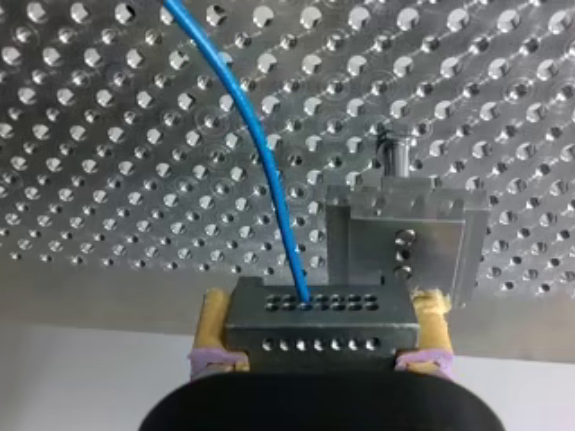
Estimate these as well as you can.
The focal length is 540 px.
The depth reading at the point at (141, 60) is 25.3 centimeters.
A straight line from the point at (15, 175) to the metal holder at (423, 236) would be 24.8 centimeters long.
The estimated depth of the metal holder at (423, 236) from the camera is 14.4 centimeters.
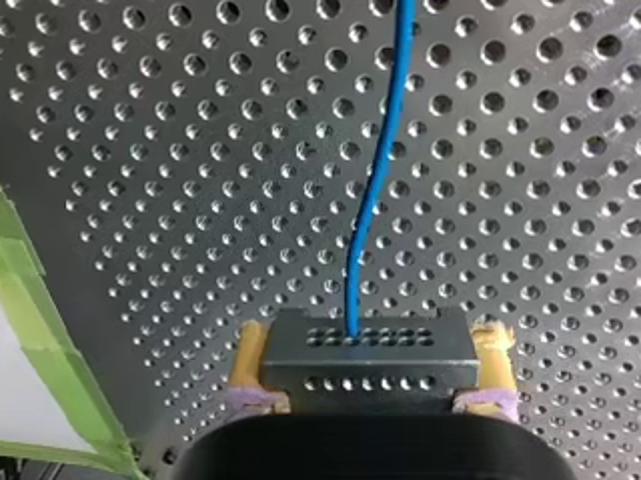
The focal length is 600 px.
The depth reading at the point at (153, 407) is 42.2 centimeters.
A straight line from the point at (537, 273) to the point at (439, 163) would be 7.5 centimeters long.
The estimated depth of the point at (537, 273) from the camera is 28.0 centimeters.
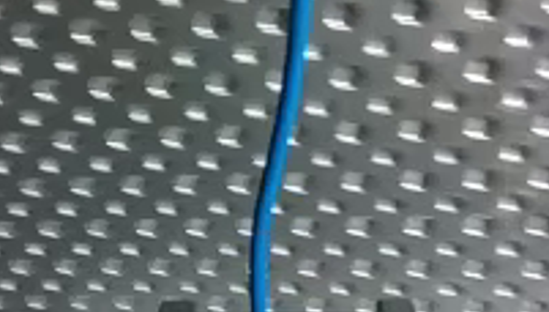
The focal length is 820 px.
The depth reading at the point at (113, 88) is 27.5 centimeters.
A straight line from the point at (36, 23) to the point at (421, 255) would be 15.0 centimeters long.
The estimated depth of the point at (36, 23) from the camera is 26.3 centimeters.
